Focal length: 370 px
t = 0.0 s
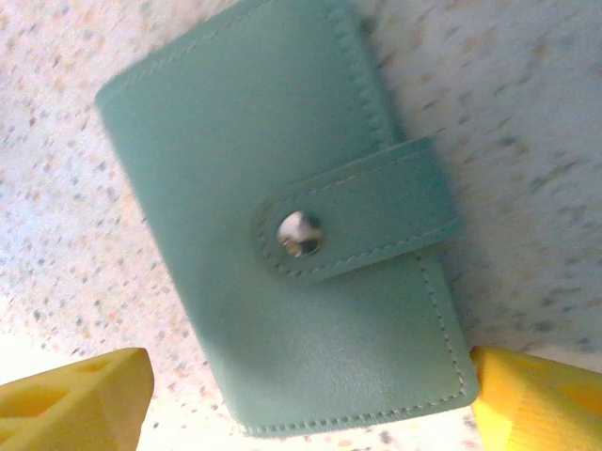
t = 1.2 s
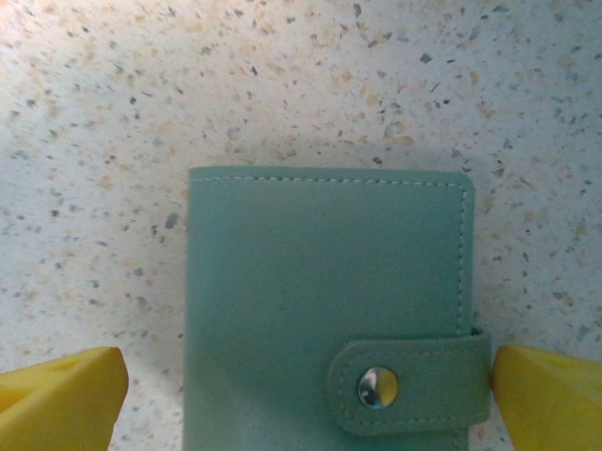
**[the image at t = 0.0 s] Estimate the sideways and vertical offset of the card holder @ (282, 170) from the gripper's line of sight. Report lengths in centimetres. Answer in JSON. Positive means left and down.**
{"left_cm": 0.6, "down_cm": -4.7}

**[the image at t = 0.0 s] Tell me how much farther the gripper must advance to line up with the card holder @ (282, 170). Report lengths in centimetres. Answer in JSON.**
{"estimate_cm": 1.3}

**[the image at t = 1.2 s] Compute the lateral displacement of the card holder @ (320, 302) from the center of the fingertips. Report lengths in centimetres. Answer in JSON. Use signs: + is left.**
{"left_cm": -0.3}

